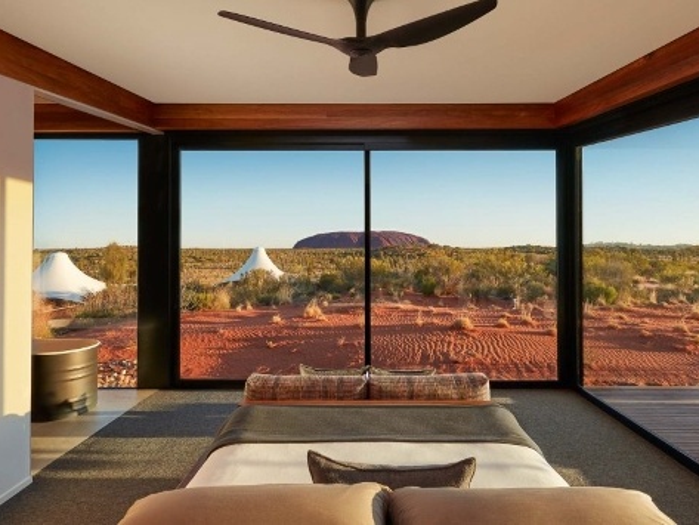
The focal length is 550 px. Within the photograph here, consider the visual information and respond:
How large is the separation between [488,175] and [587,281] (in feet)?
4.60

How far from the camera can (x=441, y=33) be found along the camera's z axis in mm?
2365

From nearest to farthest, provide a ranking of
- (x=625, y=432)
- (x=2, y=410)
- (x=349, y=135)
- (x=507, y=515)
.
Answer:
1. (x=507, y=515)
2. (x=2, y=410)
3. (x=625, y=432)
4. (x=349, y=135)

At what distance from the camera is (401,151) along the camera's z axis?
535 centimetres

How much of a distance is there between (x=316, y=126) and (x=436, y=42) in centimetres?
200

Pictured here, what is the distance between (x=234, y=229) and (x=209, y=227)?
0.81 feet

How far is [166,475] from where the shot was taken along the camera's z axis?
3418mm

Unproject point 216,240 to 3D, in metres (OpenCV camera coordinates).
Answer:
(-1.33, -0.22, 5.54)

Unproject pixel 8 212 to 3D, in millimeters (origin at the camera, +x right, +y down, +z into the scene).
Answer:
(-1941, -287, 3188)

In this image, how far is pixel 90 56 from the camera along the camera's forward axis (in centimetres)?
365

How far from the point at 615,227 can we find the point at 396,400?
2684 millimetres

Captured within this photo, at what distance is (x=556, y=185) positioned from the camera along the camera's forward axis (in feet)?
17.5

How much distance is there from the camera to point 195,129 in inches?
205

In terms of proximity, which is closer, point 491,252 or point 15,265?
point 15,265

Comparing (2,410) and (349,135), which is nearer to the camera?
(2,410)

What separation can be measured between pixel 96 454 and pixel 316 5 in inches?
126

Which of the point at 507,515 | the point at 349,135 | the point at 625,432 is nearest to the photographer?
the point at 507,515

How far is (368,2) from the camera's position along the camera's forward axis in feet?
8.41

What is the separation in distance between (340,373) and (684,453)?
2.35 metres

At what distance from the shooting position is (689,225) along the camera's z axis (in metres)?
3.64

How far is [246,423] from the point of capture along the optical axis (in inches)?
105

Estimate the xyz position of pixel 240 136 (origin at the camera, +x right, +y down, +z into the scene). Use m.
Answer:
(-1.05, -1.21, 5.30)

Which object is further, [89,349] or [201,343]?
[201,343]
